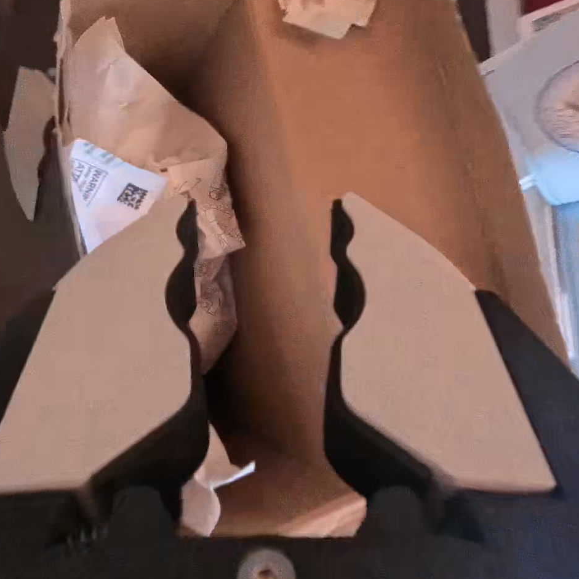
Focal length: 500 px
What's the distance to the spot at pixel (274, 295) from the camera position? 9.5 inches
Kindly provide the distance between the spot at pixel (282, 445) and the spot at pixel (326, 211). 5.2 inches
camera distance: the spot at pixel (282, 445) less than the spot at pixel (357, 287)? no
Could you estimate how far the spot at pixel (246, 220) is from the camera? 9.8 inches
